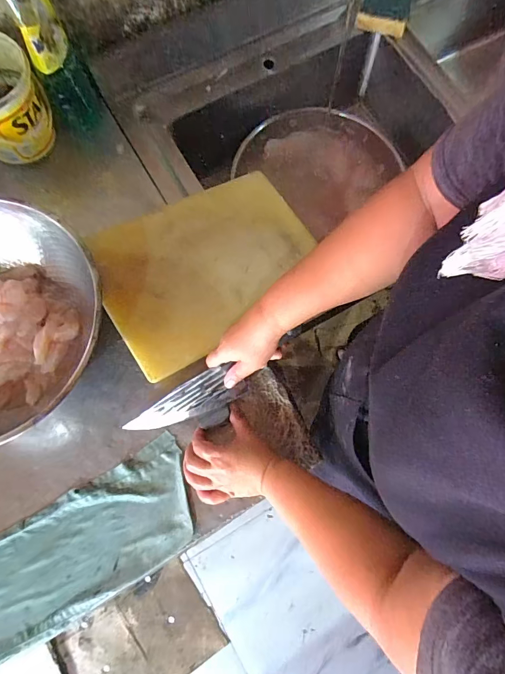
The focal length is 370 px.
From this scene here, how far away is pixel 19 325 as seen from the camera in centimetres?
54.9

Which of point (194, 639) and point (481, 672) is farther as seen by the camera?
point (194, 639)

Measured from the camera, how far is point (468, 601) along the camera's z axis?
18.5cm

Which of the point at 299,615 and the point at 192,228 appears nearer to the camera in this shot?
the point at 192,228

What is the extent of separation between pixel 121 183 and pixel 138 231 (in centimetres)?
15.8

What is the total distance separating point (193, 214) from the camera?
63.1 centimetres

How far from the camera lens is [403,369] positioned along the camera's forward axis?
22.3 centimetres

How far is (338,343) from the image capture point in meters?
1.44

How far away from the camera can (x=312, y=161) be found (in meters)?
0.87

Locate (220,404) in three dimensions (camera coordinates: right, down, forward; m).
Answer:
(-0.044, 0.103, 0.539)

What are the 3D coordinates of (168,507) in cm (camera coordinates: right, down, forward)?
(-12.0, 25.2, 51.9)

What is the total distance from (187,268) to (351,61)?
0.66m

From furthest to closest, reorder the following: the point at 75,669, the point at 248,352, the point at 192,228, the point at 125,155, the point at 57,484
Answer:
the point at 75,669 > the point at 125,155 > the point at 192,228 > the point at 57,484 > the point at 248,352

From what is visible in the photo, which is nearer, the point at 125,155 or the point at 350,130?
the point at 125,155

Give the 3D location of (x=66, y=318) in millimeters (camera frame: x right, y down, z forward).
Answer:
(-281, -23, 585)

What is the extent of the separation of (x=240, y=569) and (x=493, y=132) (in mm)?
1343

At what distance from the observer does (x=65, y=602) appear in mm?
485

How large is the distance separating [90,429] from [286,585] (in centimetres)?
101.5

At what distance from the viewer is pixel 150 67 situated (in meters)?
0.76

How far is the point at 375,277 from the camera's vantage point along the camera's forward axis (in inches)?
15.84

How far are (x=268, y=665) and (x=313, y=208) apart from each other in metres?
1.40

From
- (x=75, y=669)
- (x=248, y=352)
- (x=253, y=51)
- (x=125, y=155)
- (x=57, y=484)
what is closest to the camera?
(x=248, y=352)

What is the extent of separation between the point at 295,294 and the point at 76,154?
1.720 feet
